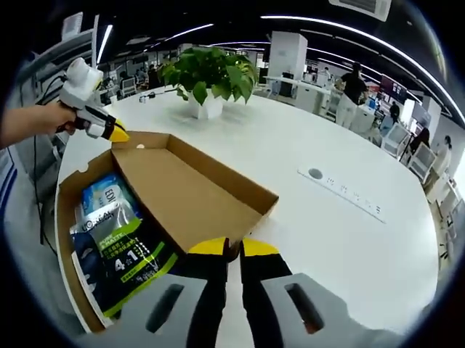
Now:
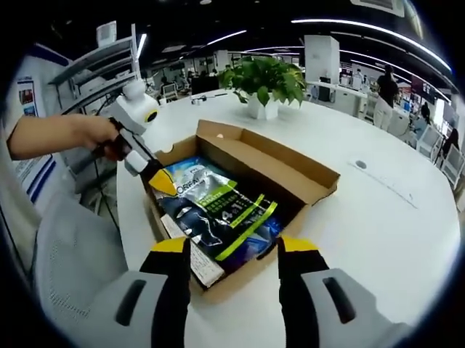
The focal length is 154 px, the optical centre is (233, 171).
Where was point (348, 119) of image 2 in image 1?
[306, 118]
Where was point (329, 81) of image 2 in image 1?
[292, 77]
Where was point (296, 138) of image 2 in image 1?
[237, 142]
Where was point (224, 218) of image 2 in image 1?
[116, 269]
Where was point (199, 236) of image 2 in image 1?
[94, 285]
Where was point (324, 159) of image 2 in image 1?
[268, 169]
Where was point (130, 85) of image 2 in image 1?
moved
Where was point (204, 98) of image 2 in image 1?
[152, 95]
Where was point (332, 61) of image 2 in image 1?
[298, 58]
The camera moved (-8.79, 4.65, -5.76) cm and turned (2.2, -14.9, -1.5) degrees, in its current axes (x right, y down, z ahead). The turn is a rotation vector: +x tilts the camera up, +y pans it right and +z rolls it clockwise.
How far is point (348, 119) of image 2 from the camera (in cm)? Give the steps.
In image 1: (306, 118)
Lens distortion: too large to triangulate
Depth ≈ 63.2 cm
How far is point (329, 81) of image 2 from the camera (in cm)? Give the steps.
In image 1: (292, 77)
Lens distortion: too large to triangulate
Depth ≈ 356.6 cm
